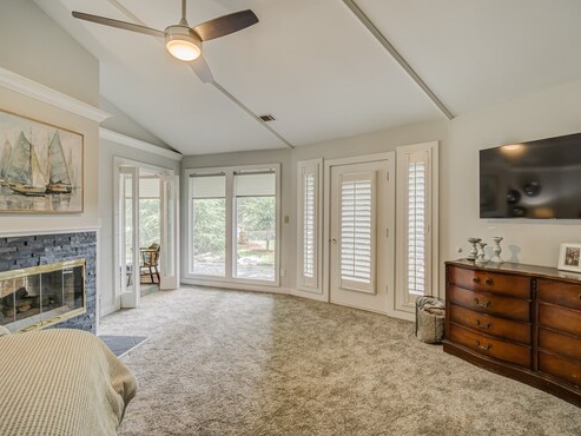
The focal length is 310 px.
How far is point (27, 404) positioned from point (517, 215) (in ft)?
11.1

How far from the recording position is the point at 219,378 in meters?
2.57

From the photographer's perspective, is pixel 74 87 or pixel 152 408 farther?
pixel 74 87

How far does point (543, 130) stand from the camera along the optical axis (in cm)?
265

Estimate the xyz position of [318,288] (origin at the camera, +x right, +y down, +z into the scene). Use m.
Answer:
(0.47, 1.11, 4.82)

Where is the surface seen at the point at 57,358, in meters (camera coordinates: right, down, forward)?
(-0.88, 0.54, 1.25)

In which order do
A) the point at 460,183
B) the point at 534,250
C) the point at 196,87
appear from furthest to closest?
the point at 196,87 → the point at 460,183 → the point at 534,250

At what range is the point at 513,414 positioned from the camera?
6.39 feet

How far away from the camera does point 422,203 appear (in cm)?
367

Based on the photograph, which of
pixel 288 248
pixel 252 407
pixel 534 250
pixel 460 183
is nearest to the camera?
pixel 252 407

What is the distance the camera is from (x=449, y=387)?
7.56 ft

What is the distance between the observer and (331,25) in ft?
8.66

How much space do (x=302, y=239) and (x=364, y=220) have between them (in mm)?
1198

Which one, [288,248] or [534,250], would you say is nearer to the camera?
[534,250]

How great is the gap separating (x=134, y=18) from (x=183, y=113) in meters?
1.66

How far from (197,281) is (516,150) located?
17.8ft

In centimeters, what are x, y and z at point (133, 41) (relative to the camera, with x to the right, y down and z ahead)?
(-160, -182, 336)

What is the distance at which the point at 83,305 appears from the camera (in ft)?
11.5

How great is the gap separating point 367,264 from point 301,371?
2017 mm

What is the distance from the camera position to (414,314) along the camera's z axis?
378 cm

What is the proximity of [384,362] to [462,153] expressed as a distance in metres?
2.39

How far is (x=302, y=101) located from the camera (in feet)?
12.7

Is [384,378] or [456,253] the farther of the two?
[456,253]
